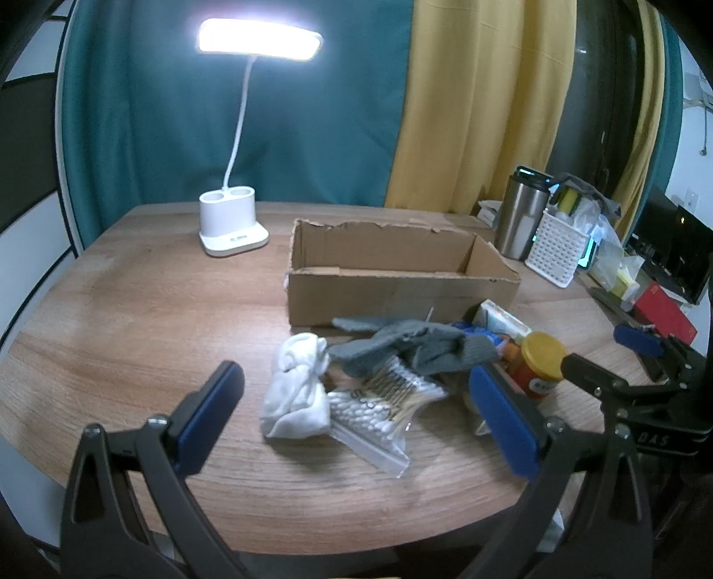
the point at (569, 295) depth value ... 396 millimetres.
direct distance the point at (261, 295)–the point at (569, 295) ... 513 millimetres.
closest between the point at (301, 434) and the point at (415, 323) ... The point at (301, 434).
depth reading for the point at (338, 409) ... 187 millimetres.
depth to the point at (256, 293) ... 311 millimetres.
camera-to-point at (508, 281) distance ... 274 millimetres.
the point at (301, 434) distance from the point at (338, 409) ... 34 millimetres.
